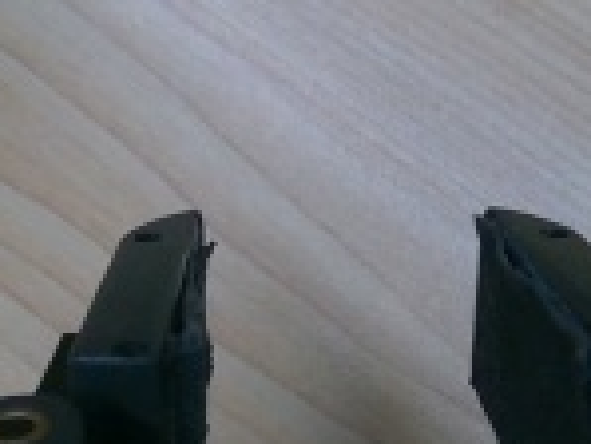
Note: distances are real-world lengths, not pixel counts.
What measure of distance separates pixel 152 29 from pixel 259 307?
55mm

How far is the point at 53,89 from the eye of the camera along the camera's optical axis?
0.496ft

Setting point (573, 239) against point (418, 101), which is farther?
point (418, 101)

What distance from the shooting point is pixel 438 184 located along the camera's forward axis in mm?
146

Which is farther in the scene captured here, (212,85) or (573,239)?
(212,85)

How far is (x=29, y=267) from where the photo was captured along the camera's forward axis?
0.461 feet

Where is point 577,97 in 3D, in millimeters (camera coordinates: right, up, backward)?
(49, 22, -151)

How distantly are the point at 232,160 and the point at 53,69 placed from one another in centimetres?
3.7

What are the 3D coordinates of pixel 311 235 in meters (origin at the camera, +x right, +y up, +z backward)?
(0.002, -0.002, -0.143)

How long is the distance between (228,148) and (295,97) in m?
0.015

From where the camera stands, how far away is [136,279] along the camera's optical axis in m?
0.084

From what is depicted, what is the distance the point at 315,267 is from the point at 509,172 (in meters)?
0.037

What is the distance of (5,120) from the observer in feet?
0.489

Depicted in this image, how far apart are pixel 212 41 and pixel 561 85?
6.2cm

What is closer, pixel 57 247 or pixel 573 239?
pixel 573 239

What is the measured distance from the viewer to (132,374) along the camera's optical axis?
0.070 m

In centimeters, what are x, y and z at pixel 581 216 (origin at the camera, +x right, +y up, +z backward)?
(4.7, 0.1, -14.5)

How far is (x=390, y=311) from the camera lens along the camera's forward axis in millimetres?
139

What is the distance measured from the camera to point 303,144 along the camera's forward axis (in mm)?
148

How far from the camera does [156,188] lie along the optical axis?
0.145 metres

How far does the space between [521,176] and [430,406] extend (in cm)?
4.2
